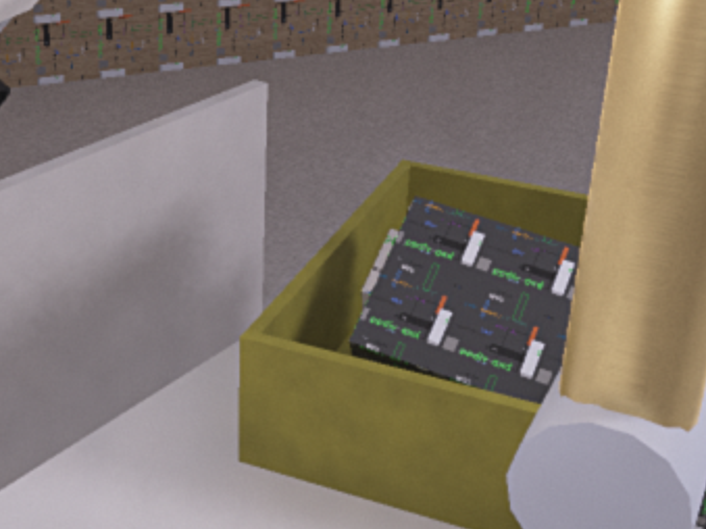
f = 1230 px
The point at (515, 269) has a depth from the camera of 1043 millimetres.
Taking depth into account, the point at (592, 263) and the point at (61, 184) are 713 millimetres apart.
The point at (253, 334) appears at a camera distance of 971 millimetres.
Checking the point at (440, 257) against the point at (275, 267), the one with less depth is the point at (440, 257).
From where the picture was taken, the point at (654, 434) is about 715 millimetres away.
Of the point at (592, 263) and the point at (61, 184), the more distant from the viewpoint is the point at (61, 184).
